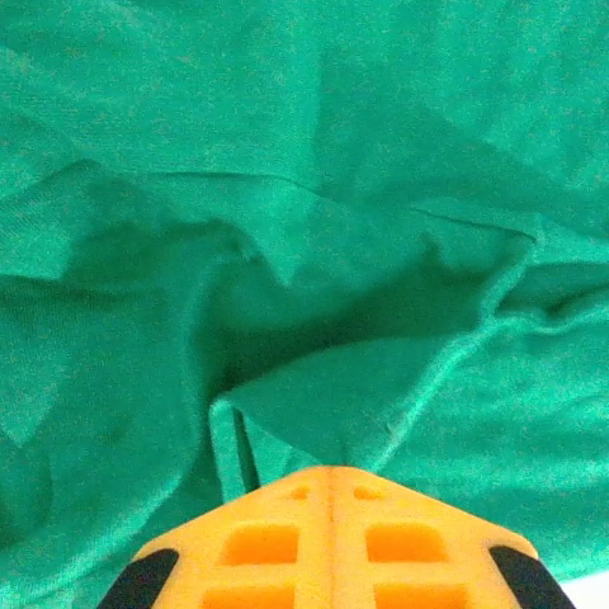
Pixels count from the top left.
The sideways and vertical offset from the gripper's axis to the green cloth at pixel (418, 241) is three centimetres to the right and two centimetres up.
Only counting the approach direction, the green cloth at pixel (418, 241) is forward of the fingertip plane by eight centimetres.
